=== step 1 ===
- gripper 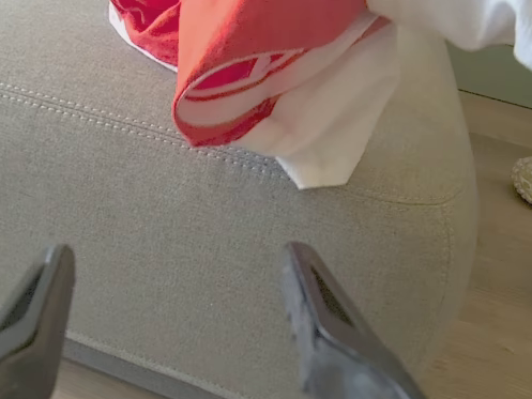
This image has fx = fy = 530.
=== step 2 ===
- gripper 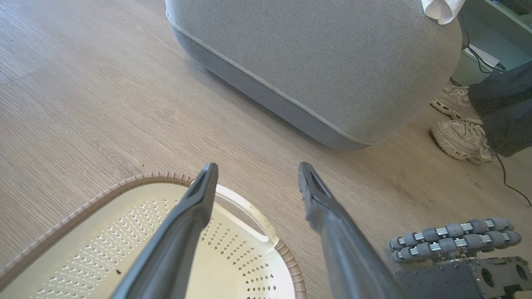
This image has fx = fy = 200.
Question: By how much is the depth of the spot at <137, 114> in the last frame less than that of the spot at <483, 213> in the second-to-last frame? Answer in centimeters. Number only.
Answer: 62.7

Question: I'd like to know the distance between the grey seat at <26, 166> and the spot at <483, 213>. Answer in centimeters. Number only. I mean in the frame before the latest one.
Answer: 89.2

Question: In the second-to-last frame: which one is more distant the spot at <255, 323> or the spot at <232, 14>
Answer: spot at <255, 323>

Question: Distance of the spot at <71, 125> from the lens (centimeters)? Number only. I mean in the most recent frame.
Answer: 36.7

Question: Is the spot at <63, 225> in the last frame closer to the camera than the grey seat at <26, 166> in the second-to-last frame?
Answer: yes

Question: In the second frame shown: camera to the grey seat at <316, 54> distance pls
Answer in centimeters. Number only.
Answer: 34.2

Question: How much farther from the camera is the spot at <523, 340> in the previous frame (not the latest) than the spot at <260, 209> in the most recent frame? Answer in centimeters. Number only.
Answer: 39.7

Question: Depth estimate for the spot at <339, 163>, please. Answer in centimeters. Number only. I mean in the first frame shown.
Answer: 34.6

